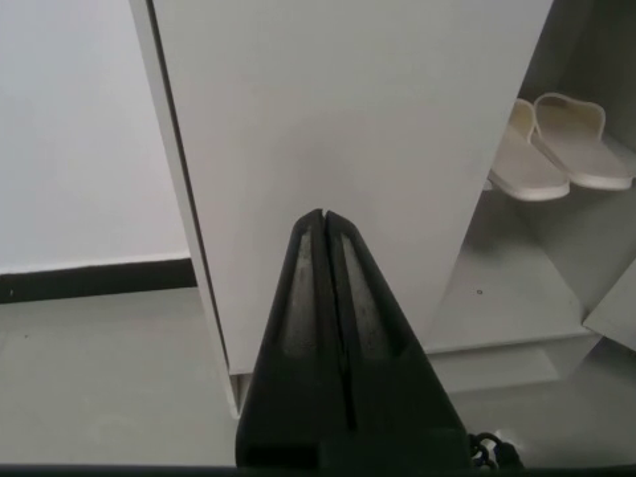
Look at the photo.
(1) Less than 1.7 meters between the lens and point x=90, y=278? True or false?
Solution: True
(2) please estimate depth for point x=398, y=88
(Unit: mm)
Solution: From the viewpoint of this photo, point x=398, y=88 is 307 millimeters away.
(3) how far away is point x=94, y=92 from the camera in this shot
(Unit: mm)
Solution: Measured from the camera, point x=94, y=92 is 553 millimeters away.
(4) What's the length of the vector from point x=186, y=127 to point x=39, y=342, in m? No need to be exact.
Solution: The distance from point x=186, y=127 to point x=39, y=342 is 0.64 meters.
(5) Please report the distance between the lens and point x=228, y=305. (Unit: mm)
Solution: In camera coordinates, point x=228, y=305 has a depth of 431 millimeters.
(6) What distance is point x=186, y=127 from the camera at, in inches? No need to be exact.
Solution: The depth of point x=186, y=127 is 11 inches.
